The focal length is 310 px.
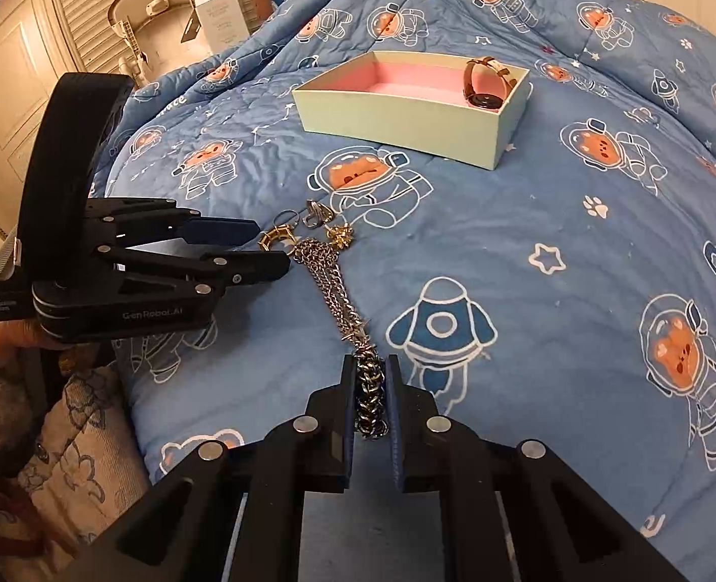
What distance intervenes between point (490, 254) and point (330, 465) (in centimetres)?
13.7

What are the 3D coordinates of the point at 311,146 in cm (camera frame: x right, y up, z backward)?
(-4.4, 13.4, -26.4)

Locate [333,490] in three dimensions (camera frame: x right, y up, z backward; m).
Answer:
(-0.006, -0.047, -0.063)

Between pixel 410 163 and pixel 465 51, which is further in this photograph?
pixel 465 51

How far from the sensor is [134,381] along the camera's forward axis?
15.0 cm

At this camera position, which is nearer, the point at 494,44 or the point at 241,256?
the point at 241,256

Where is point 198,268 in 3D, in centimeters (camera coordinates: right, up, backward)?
(-7.4, 1.0, -12.9)

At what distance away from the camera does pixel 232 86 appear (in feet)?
1.560

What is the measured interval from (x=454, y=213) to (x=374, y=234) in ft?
0.172

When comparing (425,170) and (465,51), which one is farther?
(465,51)

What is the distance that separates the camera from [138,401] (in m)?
0.143

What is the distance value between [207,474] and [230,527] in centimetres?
1.5

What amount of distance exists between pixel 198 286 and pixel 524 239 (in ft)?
0.560

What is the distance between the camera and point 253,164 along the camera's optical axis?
10.29 inches

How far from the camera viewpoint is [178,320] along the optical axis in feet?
0.365

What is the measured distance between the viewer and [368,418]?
0.108m

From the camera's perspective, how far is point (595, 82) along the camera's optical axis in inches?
11.03

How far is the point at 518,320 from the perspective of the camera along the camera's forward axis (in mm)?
133

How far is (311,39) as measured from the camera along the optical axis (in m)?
0.418

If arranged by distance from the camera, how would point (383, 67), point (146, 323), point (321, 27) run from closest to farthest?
point (146, 323) < point (383, 67) < point (321, 27)

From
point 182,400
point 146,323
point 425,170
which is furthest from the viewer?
point 425,170

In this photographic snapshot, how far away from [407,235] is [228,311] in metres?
0.112

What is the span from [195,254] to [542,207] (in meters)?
0.240
